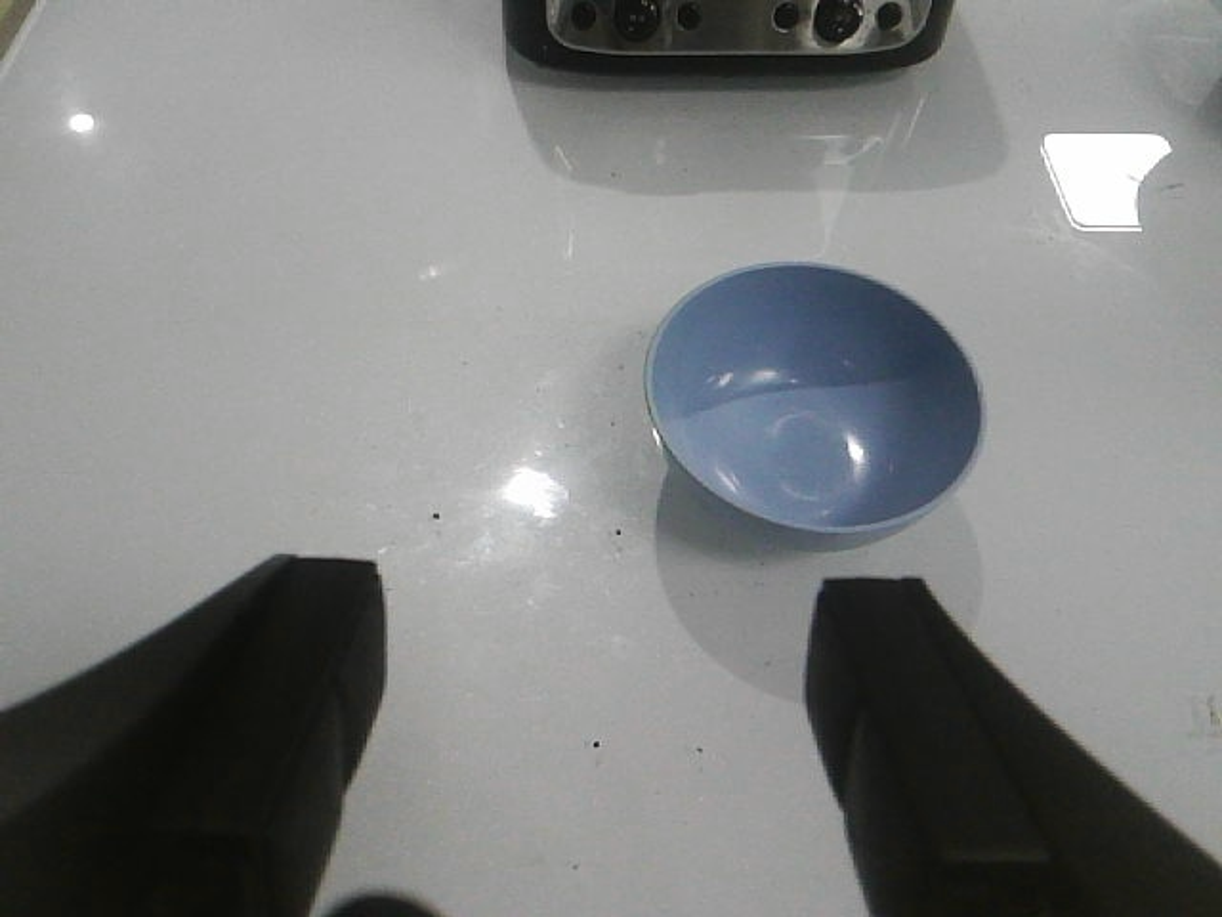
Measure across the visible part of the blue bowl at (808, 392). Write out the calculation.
Actual size ≈ 13.3 cm
Edges: (655, 338), (973, 459)
Size in pixels = √((973 - 655)² + (459 - 338)²) = 340 px
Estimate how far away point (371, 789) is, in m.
0.337
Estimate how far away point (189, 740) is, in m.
0.082
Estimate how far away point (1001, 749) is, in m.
0.082
